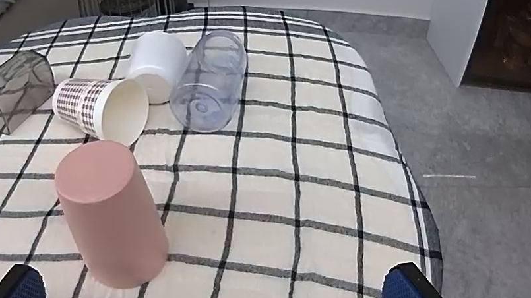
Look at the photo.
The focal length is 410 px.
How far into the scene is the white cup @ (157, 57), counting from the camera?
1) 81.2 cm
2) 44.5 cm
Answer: 2) 44.5 cm
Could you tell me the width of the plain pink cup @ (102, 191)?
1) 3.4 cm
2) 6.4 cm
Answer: 2) 6.4 cm
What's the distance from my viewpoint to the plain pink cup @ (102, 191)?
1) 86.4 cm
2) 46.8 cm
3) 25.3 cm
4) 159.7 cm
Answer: 3) 25.3 cm
